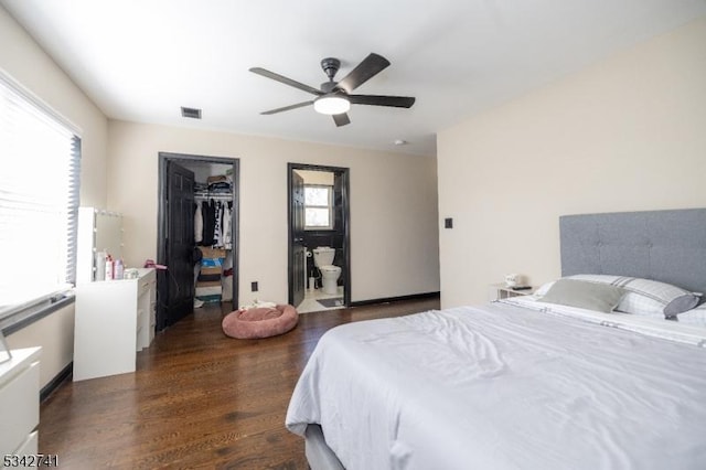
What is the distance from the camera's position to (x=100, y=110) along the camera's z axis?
116 inches

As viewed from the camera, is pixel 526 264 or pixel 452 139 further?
pixel 452 139

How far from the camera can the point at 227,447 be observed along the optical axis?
149 centimetres

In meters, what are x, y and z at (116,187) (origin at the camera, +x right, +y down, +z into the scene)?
(-2.64, -0.54, 3.18)

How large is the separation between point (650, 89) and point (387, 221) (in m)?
3.10

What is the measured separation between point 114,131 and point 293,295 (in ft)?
9.31

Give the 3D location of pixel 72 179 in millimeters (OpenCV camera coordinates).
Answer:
(-2413, -479, 2447)

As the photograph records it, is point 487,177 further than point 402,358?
Yes

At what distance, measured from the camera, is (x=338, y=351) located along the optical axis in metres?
1.24

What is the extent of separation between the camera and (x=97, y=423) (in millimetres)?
1688

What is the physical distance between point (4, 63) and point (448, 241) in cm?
395

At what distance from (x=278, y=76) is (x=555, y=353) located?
6.87ft

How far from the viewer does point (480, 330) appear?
1.44 meters

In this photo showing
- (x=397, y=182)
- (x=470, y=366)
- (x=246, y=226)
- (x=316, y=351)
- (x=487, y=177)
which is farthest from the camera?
(x=397, y=182)

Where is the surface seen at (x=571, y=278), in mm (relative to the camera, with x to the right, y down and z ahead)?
(1567, 312, 2037)

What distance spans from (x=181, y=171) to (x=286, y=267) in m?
1.87

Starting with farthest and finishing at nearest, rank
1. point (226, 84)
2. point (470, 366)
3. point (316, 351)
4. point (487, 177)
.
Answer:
point (487, 177) > point (226, 84) > point (316, 351) > point (470, 366)

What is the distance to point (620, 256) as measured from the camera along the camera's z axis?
2.02 meters

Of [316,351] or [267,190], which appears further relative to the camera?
[267,190]

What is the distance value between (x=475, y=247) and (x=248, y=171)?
297cm

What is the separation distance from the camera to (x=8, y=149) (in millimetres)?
1725

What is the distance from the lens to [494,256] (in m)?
3.03

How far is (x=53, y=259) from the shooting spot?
7.23ft
